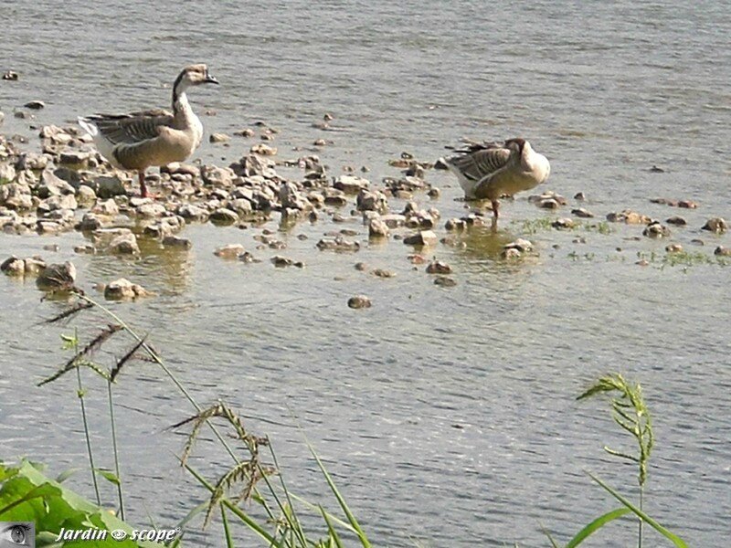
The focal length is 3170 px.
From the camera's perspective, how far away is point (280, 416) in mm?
12344

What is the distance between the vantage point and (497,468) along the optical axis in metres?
11.4

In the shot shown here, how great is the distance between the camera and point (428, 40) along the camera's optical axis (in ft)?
117

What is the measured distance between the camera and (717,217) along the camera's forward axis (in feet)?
68.2

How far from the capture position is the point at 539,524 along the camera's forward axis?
406 inches

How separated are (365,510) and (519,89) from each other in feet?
66.5

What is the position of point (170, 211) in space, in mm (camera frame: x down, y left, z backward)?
(-397, 1237, -20094)

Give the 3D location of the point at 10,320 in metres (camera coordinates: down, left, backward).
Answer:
(0.22, 1.66, -14.83)

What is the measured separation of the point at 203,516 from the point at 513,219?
36.9 feet

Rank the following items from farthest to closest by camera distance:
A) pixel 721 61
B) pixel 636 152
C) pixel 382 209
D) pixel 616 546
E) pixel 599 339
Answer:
pixel 721 61
pixel 636 152
pixel 382 209
pixel 599 339
pixel 616 546

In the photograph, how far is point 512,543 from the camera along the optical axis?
10.0m

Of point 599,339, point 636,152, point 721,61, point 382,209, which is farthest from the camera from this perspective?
point 721,61

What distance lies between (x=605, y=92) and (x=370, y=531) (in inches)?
805

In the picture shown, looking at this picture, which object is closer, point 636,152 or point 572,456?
point 572,456

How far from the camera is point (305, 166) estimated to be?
2316cm

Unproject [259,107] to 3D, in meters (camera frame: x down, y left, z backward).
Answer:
(-1.52, 0.96, -28.89)

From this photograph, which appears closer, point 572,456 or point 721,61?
point 572,456

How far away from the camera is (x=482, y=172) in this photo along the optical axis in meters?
21.6

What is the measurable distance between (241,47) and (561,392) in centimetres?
2238

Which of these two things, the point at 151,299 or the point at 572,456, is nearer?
the point at 572,456

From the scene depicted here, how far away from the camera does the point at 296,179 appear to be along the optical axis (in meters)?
22.3

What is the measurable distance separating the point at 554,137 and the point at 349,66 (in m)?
6.39

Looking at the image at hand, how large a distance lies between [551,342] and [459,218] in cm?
560
